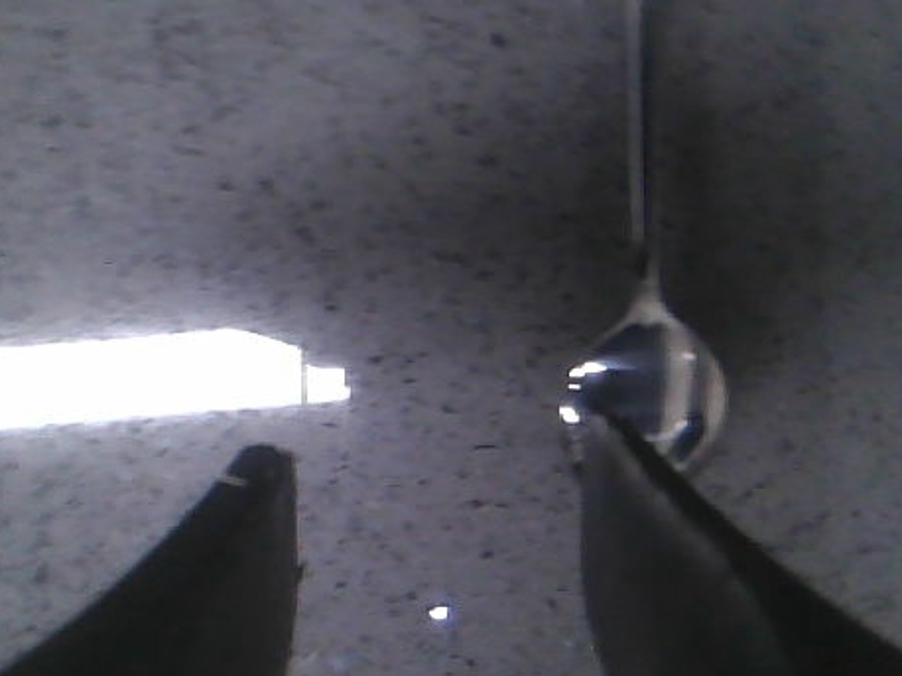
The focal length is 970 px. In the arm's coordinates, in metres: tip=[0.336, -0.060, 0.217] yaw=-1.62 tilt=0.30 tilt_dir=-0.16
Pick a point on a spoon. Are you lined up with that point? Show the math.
Spoon: at (652, 377)
Going straight down, the gripper lands at: (429, 362)
Offset right in the image ≈ 0.050 m
Offset up in the image ≈ -0.006 m
Image right, in the arm's axes = (cos(yaw), sin(yaw)) = (cos(-1.62), sin(-1.62)) = (-0.049, -0.999)
Image up, in the arm's axes = (-sin(yaw), cos(yaw)) = (0.999, -0.049)
Move = offset right * image right + offset up * image up = 0.050 * (-0.049, -0.999) + (-0.006) * (0.999, -0.049) = (-0.008, -0.050) m
Goal = tip + move = (0.336, -0.060) + (-0.008, -0.050) = (0.328, -0.110) m
Length of the move = sqrt((-0.008)^2 + (-0.050)^2) = 0.051 m
Lined up (within 0.02 m)? 0.051 >= 0.02, so no
